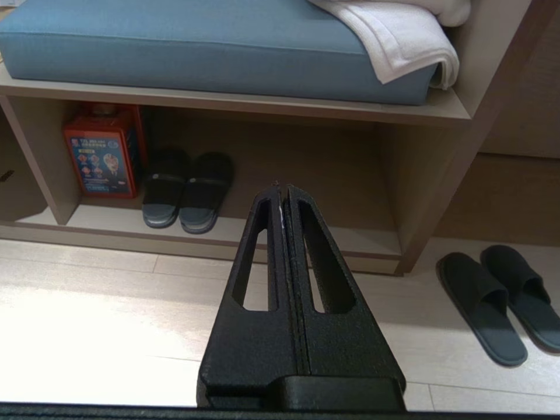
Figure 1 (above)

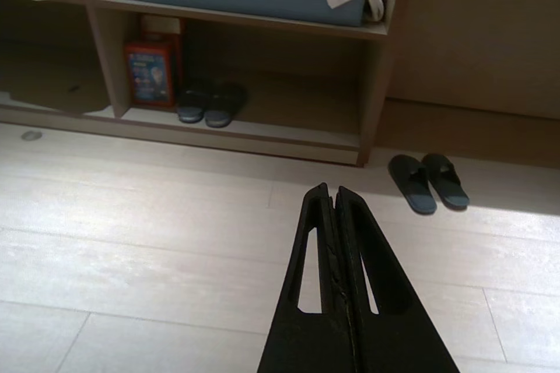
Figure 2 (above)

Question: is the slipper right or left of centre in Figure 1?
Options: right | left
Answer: right

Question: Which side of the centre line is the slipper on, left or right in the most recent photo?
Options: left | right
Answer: right

